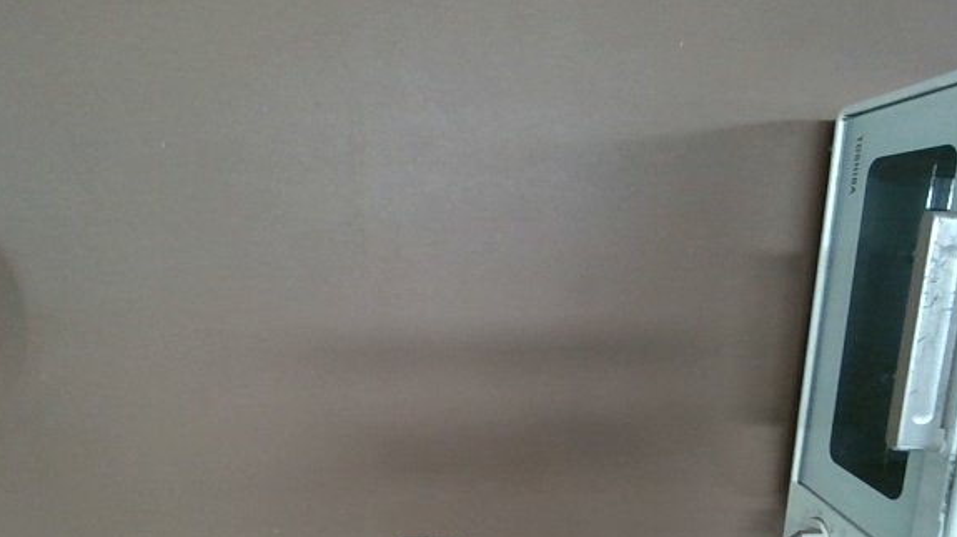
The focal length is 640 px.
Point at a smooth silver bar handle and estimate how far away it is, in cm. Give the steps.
Pixel: (949, 235)
Edge pixels: (910, 449), (953, 213)
Span in pixels = sqrt((953 - 910)^2 + (449 - 213)^2) = 240 px
Real span ≈ 13.2 cm
Depth = focal length * real span / span in pixels = 640 * 13.2 / 240 = 35.2 cm
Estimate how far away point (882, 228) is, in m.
0.431
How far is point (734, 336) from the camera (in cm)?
54.6
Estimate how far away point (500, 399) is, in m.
0.553
